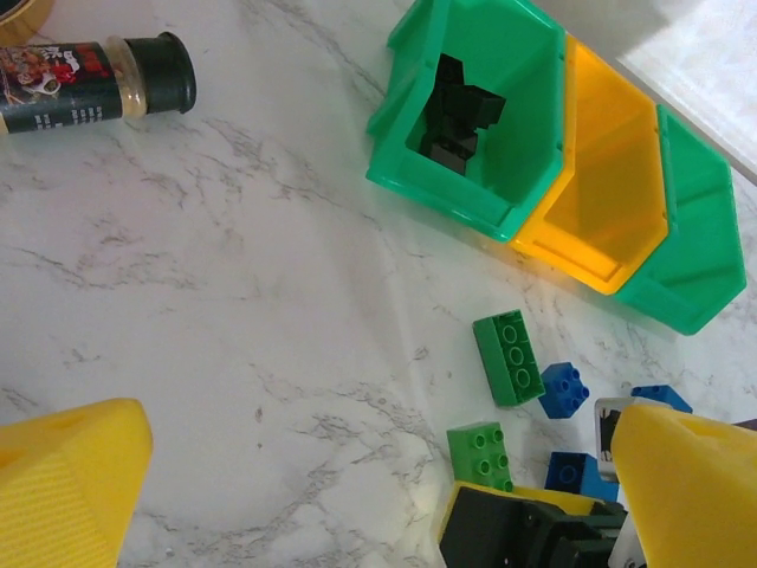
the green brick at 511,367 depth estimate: 331 millimeters.
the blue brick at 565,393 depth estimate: 348 millimeters.
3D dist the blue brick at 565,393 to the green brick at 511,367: 54 millimeters.
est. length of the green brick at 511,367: 64 millimeters.
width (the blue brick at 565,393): 35 millimeters.
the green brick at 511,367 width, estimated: 38 millimeters.
